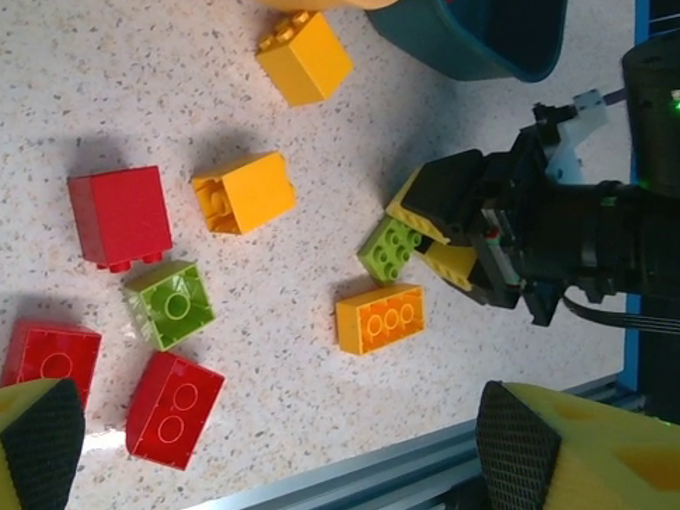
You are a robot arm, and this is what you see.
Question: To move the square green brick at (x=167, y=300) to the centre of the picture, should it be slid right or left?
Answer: right

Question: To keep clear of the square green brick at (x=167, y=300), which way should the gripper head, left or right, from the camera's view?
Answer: right

